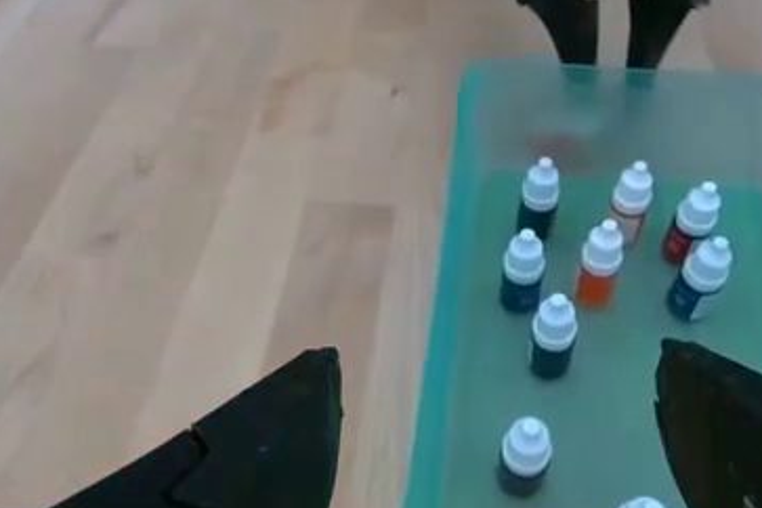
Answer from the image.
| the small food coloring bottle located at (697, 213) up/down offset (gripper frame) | 37mm down |
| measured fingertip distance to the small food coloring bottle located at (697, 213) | 227mm |
